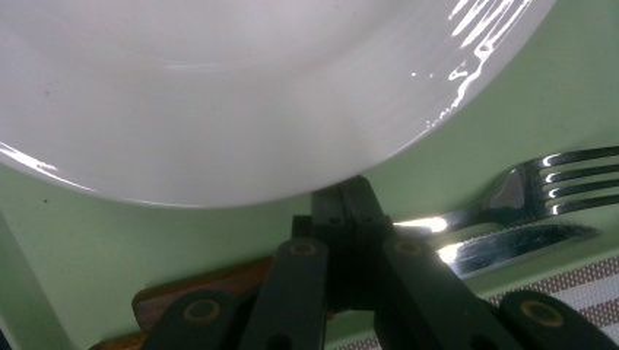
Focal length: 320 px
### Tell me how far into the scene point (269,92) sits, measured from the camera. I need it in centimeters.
11.6

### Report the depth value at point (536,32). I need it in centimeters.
11.6

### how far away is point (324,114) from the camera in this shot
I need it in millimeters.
116

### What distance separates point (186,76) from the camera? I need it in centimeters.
11.6

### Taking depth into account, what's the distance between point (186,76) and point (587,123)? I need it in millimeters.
154

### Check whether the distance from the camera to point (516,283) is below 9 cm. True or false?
False

